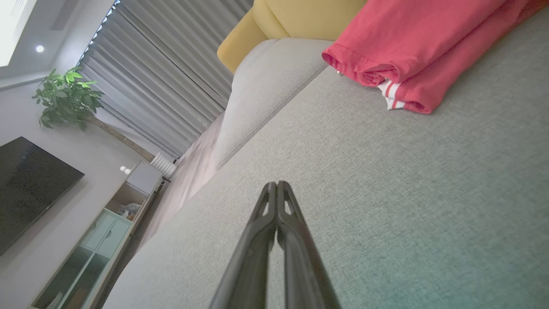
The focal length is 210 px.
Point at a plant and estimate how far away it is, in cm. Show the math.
Position in the image: (64, 99)
Edges: (66, 124), (68, 69)
Apparent size = √((68 − 66)² + (124 − 69)²) = 55 px
Actual size ≈ 72.1 cm
Distance = focal length × actual size ÷ apparent size = 210 × 72.1 ÷ 55 = 275.3 cm
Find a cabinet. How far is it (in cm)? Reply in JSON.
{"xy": [99, 231], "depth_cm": 193.7}
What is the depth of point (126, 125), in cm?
367.7
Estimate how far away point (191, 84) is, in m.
3.478
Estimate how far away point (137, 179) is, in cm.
265.3
